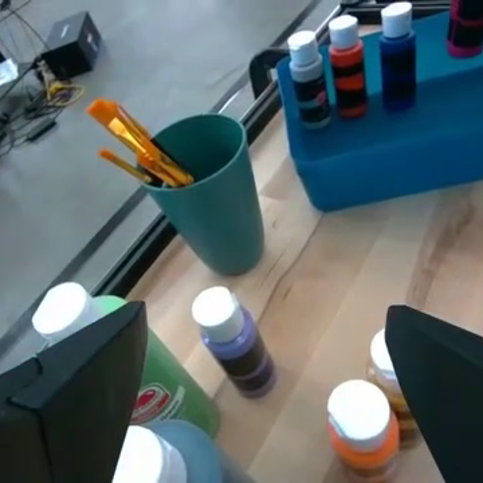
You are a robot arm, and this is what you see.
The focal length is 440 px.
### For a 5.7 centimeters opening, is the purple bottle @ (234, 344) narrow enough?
yes

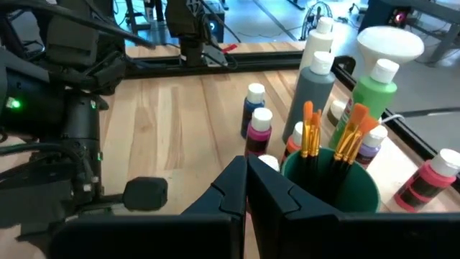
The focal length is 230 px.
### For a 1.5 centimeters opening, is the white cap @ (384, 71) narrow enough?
no

